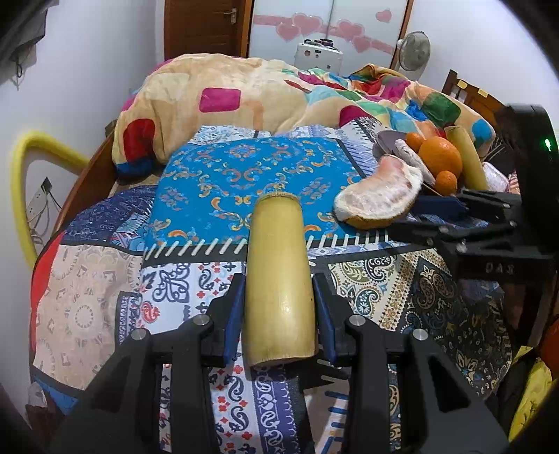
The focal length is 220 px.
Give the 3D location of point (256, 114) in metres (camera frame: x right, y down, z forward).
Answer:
(-0.050, -0.231, 0.401)

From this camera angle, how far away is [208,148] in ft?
0.758

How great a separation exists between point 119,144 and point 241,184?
0.436 meters

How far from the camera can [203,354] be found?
0.060 metres

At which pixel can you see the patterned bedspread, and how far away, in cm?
(196, 290), 12.1 cm

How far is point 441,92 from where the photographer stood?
1106mm

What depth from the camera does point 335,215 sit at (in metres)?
0.177

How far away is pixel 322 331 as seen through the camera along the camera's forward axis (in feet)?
0.263

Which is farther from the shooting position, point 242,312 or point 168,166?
point 168,166

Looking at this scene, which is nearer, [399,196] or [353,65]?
[399,196]

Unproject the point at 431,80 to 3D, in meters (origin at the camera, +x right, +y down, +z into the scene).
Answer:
(1.295, -1.240, 1.172)

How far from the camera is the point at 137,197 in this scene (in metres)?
0.362

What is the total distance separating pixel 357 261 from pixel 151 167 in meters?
0.503

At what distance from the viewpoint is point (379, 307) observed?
0.409ft

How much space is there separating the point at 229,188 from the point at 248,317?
0.410 feet

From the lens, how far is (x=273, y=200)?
13.7cm

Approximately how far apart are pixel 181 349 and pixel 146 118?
1.734 ft

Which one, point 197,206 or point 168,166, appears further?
point 168,166
